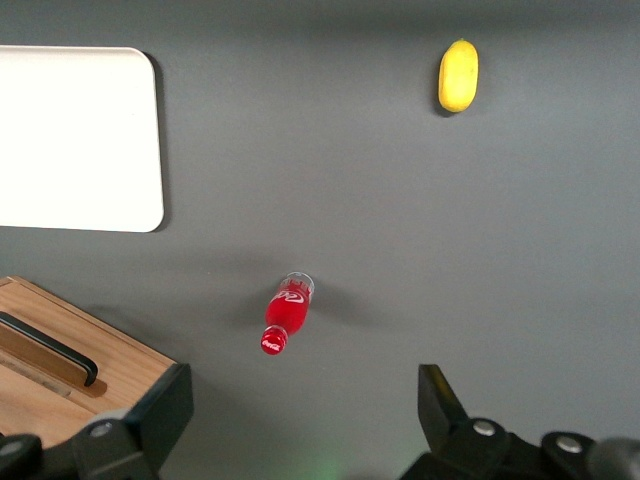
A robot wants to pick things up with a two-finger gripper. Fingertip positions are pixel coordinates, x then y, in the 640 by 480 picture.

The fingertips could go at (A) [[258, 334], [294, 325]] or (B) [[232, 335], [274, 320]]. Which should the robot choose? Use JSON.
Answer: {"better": "A", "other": "finger_hits_object"}

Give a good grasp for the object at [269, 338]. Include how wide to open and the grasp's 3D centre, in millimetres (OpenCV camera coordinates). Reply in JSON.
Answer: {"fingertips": [[258, 325], [296, 339]], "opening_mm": 50, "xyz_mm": [-57, 112, 467]}

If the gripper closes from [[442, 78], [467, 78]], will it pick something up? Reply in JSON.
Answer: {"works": false, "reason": "too_narrow"}

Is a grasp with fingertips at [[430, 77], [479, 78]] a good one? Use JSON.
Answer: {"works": true}

